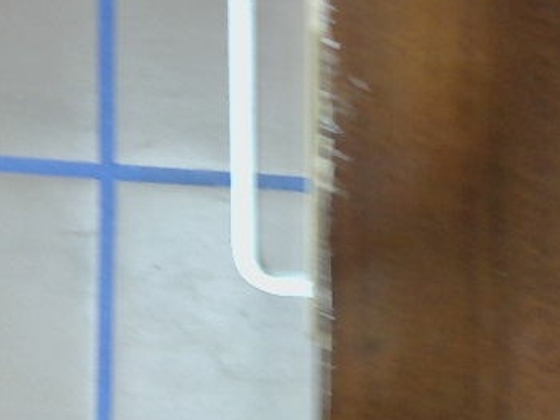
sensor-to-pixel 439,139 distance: 0.288m
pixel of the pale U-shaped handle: 248,81
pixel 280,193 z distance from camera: 0.469m
